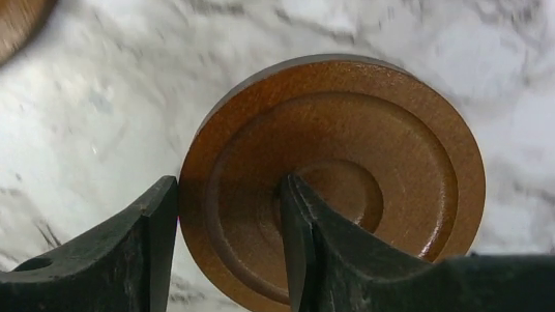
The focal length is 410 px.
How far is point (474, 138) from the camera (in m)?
0.148
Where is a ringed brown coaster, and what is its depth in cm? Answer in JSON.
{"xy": [378, 143], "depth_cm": 14.1}
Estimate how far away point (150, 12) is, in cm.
13.5
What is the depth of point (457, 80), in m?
0.140
